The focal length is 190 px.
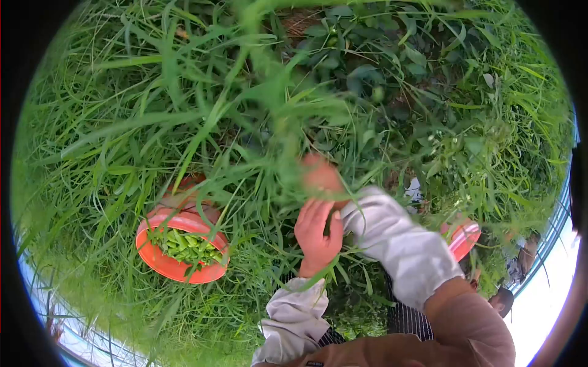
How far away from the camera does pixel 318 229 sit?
0.946ft

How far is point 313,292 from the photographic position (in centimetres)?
32.3

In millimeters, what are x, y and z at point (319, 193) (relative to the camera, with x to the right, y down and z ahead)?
(39, 6, 323)

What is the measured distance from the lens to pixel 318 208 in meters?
0.297

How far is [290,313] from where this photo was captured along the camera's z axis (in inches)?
12.23

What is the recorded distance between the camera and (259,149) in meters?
0.415

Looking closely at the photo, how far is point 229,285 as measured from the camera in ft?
3.051

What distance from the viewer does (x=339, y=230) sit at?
0.308m

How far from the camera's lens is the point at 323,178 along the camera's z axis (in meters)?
0.398

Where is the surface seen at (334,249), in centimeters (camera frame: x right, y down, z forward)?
(6.5, 10.2, 31.2)

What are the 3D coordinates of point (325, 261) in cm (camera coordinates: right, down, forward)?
(5.0, 12.8, 32.0)

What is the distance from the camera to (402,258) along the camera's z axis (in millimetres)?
249
